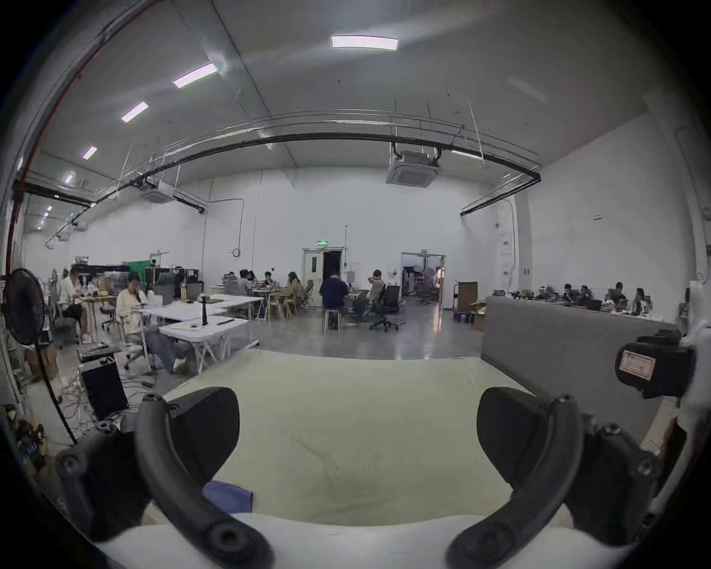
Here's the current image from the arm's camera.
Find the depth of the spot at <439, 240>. 739.9 centimetres.
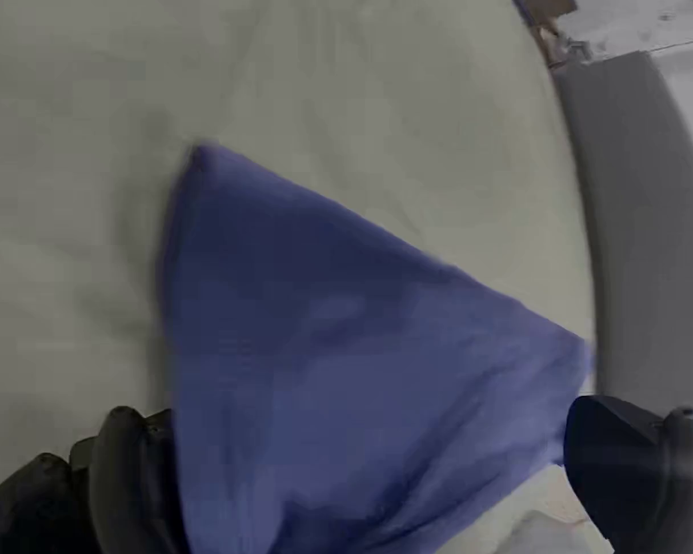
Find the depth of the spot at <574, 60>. 289.6 centimetres.
